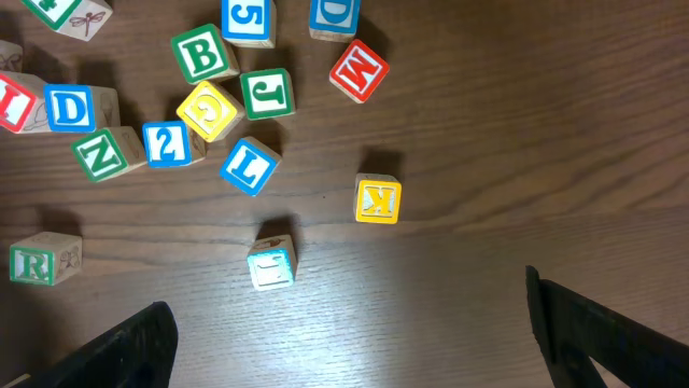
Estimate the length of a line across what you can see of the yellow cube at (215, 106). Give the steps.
Physical span ≈ 3.3 cm
Endpoints: (194, 129), (227, 93)
Span in the image = √((227 - 194)² + (129 - 93)²) = 49 px
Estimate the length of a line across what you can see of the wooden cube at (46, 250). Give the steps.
Physical span ≈ 4.1 cm
Endpoints: (46, 232), (46, 285)
Span in the image = 285 - 232 = 53 px
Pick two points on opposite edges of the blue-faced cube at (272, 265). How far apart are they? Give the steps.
Physical span ≈ 3.8 cm
Endpoints: (267, 238), (277, 287)
Span in the image = √((277 - 267)² + (287 - 238)²) = 50 px
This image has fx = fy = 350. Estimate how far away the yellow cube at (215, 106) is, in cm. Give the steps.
Depth = focal length × physical span / span in the image = 350 × 3.3 / 49 = 23.6 cm
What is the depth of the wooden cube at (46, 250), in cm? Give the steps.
Depth = focal length × physical span / span in the image = 350 × 4.1 / 53 = 27.1 cm
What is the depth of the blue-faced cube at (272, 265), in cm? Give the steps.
Depth = focal length × physical span / span in the image = 350 × 3.8 / 50 = 26.6 cm
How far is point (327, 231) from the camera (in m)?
0.28
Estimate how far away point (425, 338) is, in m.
0.31
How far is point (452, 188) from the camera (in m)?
0.28
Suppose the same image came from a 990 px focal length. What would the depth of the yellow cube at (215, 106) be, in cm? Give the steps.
Depth = focal length × physical span / span in the image = 990 × 3.3 / 49 = 66.7 cm
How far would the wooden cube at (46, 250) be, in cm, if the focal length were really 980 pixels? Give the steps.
Depth = focal length × physical span / span in the image = 980 × 4.1 / 53 = 75.8 cm
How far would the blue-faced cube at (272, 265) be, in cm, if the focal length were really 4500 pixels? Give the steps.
Depth = focal length × physical span / span in the image = 4500 × 3.8 / 50 = 342.0 cm
